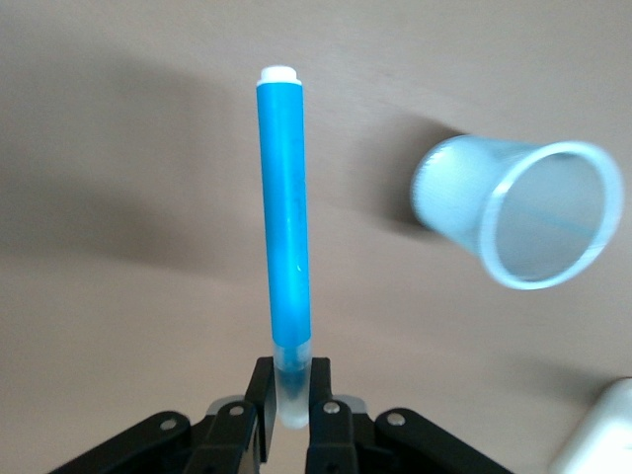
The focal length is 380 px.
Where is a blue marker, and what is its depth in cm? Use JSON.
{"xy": [279, 89], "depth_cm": 11.8}
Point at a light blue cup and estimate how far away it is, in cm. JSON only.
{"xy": [536, 209], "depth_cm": 27.6}
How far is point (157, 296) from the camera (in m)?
0.287
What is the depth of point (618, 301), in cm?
40.1
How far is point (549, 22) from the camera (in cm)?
27.6
